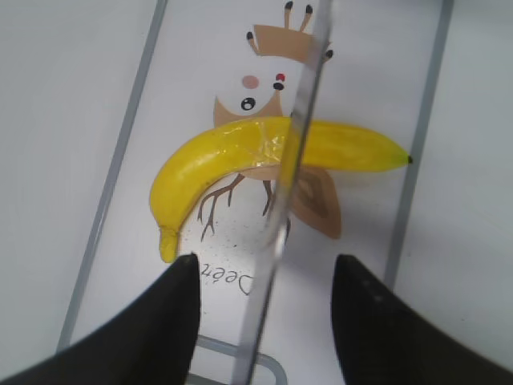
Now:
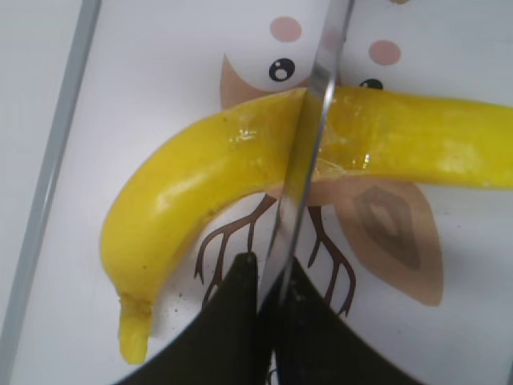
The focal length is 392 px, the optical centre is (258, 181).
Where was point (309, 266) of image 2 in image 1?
[263, 215]
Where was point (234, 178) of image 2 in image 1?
[216, 158]
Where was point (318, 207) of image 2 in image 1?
[269, 181]
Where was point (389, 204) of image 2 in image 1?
[309, 179]
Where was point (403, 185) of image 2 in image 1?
[317, 168]
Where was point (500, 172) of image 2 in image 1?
[354, 155]
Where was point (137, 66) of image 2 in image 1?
[168, 103]
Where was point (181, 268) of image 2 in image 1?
[190, 215]
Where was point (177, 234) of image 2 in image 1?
[187, 188]
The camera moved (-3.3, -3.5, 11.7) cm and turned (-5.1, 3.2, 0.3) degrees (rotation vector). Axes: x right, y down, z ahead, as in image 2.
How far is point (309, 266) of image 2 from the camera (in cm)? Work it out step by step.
Match in image 1: (263, 215)
Lens distortion: small
Without the rotation = (263, 215) rotated by (5.1, -3.2, -0.3) degrees = (241, 180)
Disparity in y = 180 - 266 = -86 px
Pixels from centre = 180 - 181 = -1 px
Depth = (focal length * move down - pixels from centre * move ahead) / disparity = (392 * (-3.5) - (-1) * 11.7) / (-86) = (-1372 - (-11.7)) / (-86) = -1360.3 / (-86) = 15.8 cm
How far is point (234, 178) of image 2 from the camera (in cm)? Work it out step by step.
Match in image 1: (216, 158)
Lens distortion: small
Without the rotation = (216, 158) rotated by (5.1, -3.2, -0.3) degrees = (193, 123)
Disparity in y = 123 - 178 = -55 px
Pixels from centre = 123 - 181 = -58 px
Depth = (focal length * move down - pixels from centre * move ahead) / disparity = (392 * (-3.5) - (-58) * 11.7) / (-55) = (-1372 - (-678.6)) / (-55) = -693.4 / (-55) = 12.6 cm
